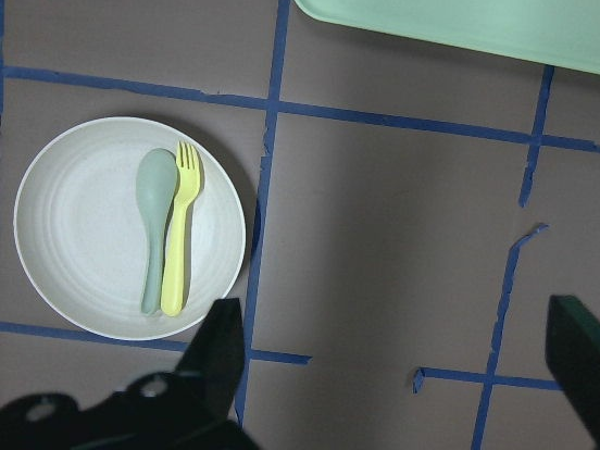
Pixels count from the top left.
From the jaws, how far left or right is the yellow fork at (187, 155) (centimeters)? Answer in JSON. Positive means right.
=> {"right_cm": -16}
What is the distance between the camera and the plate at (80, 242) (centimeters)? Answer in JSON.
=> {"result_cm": 46}
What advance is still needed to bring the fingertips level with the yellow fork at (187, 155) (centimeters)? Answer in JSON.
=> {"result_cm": 28}
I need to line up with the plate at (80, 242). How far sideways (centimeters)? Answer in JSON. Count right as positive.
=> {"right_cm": -27}
